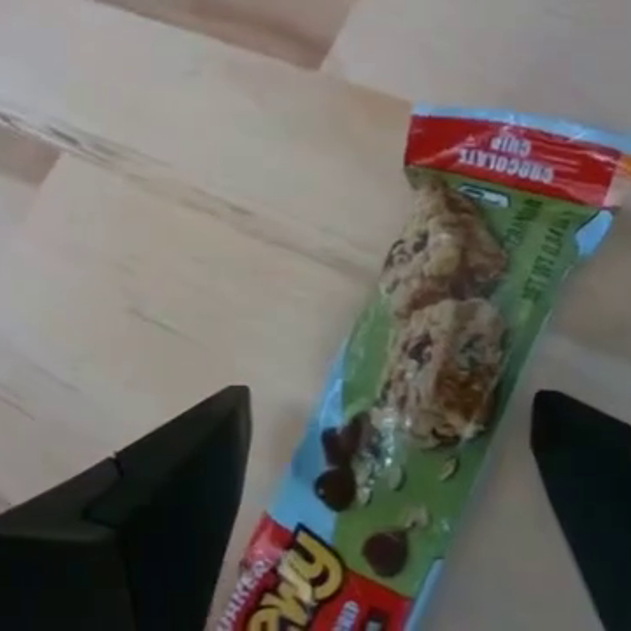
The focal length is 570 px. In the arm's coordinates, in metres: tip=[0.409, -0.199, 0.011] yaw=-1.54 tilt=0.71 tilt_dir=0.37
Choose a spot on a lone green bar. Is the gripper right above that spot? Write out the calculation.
Lone green bar: at (444, 379)
Going straight down, the gripper lands at: (403, 419)
Gap right in the picture ≈ 0.010 m
Gap up in the picture ≈ 0.005 m
Picture right, in the arm's axes = (cos(yaw), sin(yaw)) = (cos(-1.54), sin(-1.54)) = (0.031, -1.000)
Picture up, in the arm's axes = (-sin(yaw), cos(yaw)) = (1.000, 0.031)
Move = gap right * picture right + gap up * picture up = 0.010 * (0.031, -1.000) + 0.005 * (1.000, 0.031) = (0.005, -0.010) m
Goal = tip + move = (0.409, -0.199) + (0.005, -0.010) = (0.414, -0.209) m
Length of the move = sqrt(0.005^2 + (-0.010)^2) = 0.011 m
Lined up (within 0.02 m)? 0.011 < 0.02, so yes
